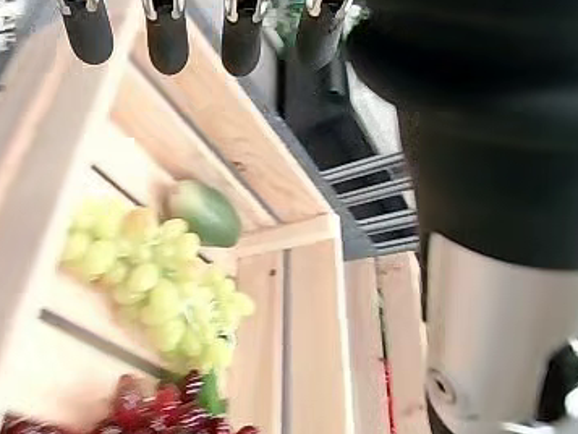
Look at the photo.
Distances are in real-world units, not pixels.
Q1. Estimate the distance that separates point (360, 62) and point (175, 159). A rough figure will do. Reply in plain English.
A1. Somewhere around 47 cm.

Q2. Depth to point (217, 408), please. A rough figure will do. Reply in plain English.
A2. It's roughly 45 cm from the lens.

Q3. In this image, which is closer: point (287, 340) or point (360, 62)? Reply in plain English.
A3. Point (360, 62) is closer to the camera.

